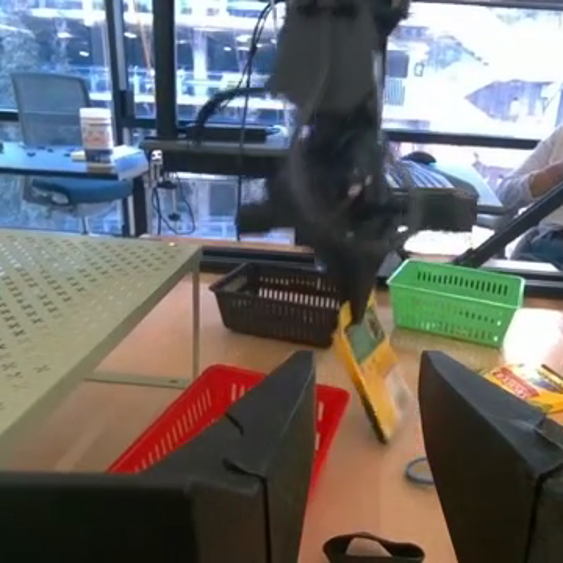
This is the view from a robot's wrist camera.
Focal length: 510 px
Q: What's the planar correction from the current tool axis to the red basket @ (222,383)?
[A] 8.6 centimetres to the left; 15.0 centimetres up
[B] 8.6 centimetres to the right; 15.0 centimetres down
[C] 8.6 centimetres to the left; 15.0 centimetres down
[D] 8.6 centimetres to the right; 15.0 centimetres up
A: [C] 8.6 centimetres to the left; 15.0 centimetres down
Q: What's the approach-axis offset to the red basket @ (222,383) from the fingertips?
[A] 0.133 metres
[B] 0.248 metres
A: [B] 0.248 metres
